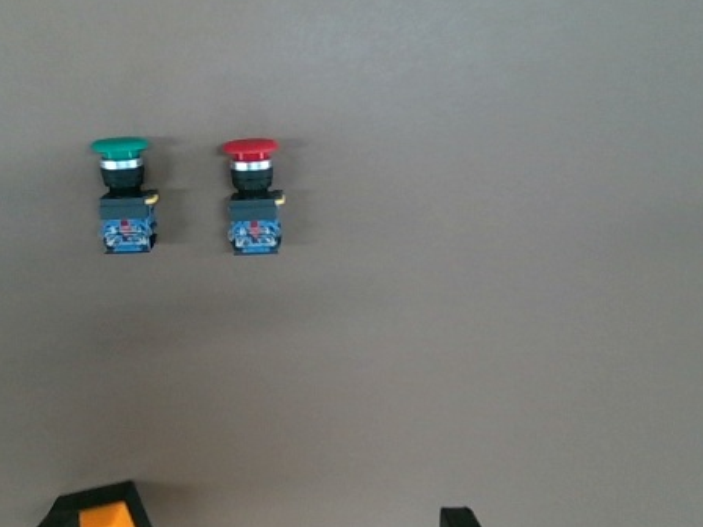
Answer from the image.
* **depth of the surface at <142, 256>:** 44.9 centimetres
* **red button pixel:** <253, 203>
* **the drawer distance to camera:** Not in view
